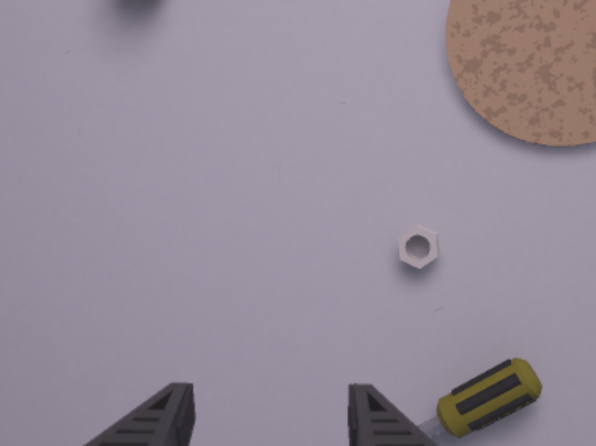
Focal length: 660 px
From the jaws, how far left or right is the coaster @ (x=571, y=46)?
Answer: It's 11.2 cm right.
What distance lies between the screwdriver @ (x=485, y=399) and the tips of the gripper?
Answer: Close to 13.3 cm.
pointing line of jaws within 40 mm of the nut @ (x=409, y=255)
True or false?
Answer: false
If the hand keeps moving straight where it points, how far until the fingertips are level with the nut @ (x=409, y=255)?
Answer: 12.5 cm or so.
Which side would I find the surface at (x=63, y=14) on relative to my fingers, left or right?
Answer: That's left.
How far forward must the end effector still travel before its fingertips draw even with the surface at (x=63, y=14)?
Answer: 21.4 cm forward.
